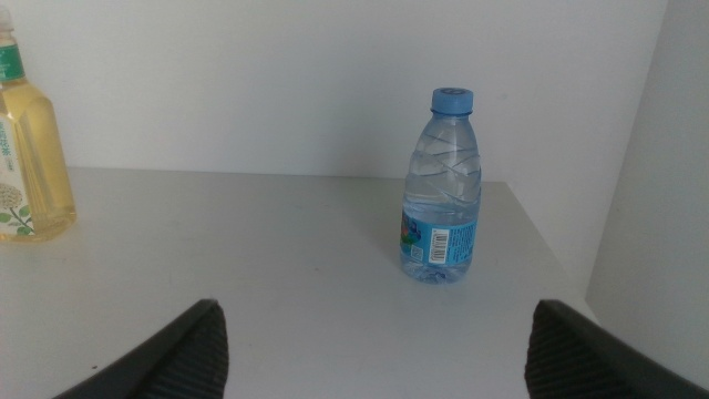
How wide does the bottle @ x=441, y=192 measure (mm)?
That'd be about 61 millimetres.
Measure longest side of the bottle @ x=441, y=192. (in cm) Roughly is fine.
17 centimetres or so.
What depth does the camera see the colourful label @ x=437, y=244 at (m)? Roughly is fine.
It's about 0.42 metres away.
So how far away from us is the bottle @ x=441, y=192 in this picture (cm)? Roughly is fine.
Roughly 41 centimetres from the viewpoint.
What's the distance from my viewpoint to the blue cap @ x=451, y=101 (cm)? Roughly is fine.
About 38 centimetres.
